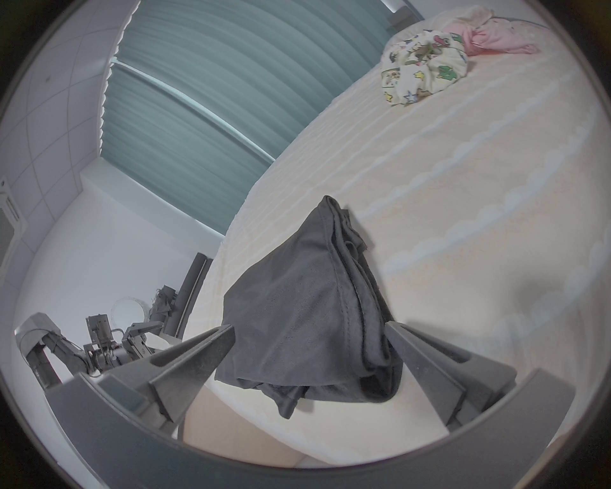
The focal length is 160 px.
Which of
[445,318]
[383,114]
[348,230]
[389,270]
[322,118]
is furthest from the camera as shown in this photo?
[322,118]

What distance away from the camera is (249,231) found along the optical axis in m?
0.586

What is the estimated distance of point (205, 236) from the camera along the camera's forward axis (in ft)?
7.673

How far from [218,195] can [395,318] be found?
2.320 m

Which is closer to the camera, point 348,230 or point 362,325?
point 362,325

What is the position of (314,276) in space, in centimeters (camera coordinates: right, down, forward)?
(0.9, 3.0, 15.4)

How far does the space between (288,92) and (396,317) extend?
5.549 feet

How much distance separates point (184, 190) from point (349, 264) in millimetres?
2559

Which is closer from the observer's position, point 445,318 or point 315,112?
point 445,318

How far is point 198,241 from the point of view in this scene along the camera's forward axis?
2.251 meters

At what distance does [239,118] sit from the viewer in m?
1.261

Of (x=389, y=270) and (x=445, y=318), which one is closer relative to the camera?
(x=445, y=318)

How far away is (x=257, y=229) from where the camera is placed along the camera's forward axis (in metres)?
0.508

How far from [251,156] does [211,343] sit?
1.866 metres

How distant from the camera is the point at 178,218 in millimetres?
2113

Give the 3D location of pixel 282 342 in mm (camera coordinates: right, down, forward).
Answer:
(-20, 87, 134)

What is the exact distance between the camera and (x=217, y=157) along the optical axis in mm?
1560

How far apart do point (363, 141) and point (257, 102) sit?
4.888 feet

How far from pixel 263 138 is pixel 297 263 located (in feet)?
5.516

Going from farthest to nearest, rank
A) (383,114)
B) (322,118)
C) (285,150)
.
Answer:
(285,150)
(322,118)
(383,114)

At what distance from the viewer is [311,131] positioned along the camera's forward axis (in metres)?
0.769

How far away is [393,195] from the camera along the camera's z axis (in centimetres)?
16.3

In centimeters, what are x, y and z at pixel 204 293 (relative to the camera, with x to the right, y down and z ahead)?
(-48.0, 22.9, 69.9)
